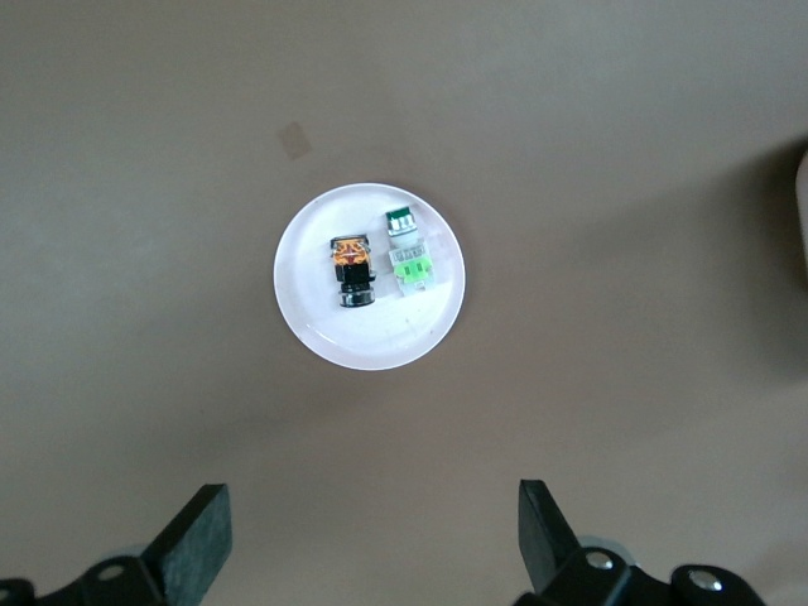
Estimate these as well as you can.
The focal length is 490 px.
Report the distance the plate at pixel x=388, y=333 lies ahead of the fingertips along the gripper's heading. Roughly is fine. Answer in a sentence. The plate at pixel x=388, y=333 lies ahead of the gripper tips, along the gripper axis, by 0.34 metres.
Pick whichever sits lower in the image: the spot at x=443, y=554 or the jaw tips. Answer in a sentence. The spot at x=443, y=554 is lower in the image.
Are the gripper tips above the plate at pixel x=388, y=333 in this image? No.
